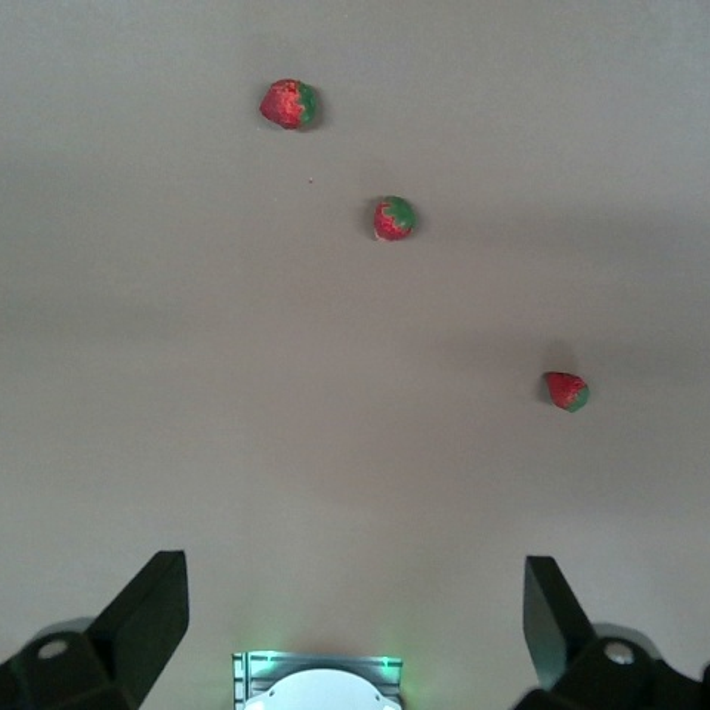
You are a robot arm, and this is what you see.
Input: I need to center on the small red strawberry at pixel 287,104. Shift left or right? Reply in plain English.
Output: The small red strawberry at pixel 287,104 lies to the gripper's left.
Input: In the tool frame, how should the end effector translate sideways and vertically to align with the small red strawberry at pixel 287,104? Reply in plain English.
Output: To line the gripper up with the small red strawberry at pixel 287,104 in its own frame, it should move 6.2 cm to the left and 20.4 cm up.
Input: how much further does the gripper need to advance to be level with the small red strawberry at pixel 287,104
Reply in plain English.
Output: The approach depth from the fingertips to the small red strawberry at pixel 287,104 is about 24.7 cm.
